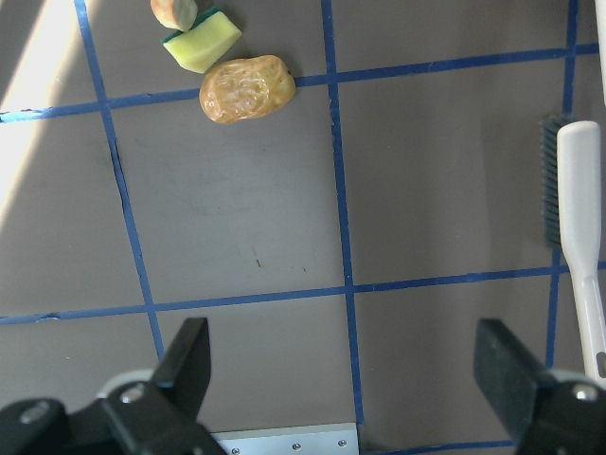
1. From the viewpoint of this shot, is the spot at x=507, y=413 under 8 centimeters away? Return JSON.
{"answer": false}
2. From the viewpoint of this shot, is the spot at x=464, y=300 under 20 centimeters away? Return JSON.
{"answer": false}
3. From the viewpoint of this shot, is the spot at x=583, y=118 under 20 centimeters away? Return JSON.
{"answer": false}
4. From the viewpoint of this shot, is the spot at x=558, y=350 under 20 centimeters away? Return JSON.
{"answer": false}
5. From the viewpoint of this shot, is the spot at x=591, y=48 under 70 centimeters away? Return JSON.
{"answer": true}
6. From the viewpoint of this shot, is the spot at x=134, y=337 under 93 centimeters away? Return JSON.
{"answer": true}
